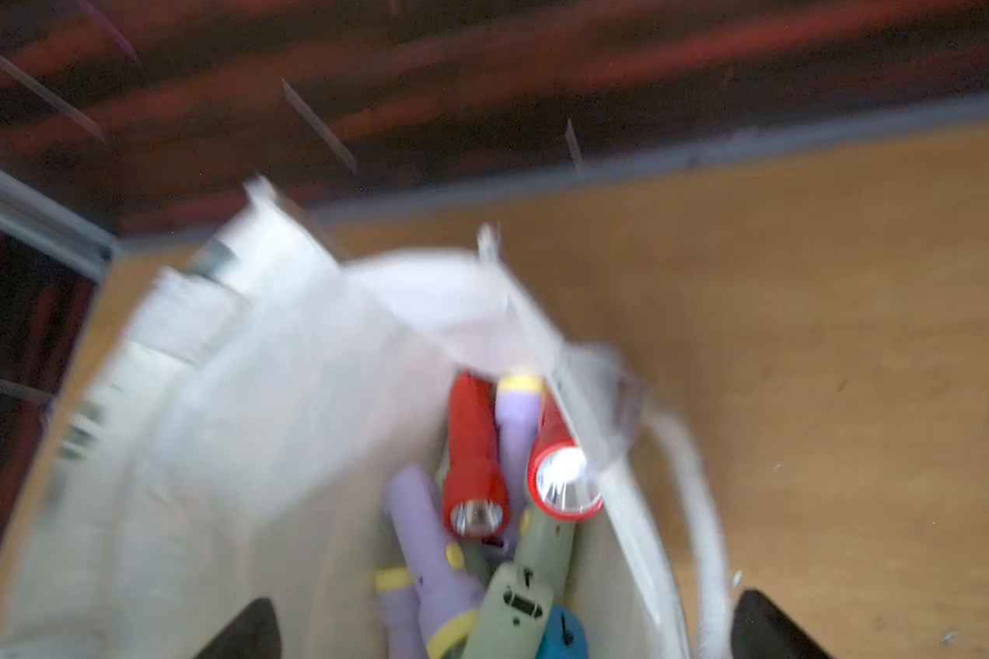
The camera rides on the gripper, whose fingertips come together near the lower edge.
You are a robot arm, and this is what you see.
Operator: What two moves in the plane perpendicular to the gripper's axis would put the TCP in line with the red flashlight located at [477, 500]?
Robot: 7mm to the left / 165mm down
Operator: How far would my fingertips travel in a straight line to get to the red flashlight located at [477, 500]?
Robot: roughly 261mm
